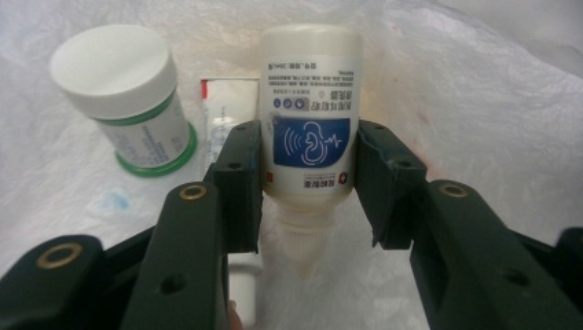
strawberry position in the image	no strawberry in this image
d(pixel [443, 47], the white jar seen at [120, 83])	20 centimetres
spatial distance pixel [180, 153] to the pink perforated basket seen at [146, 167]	pink perforated basket not found
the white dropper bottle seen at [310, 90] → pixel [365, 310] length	9 centimetres
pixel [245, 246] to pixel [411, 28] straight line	21 centimetres
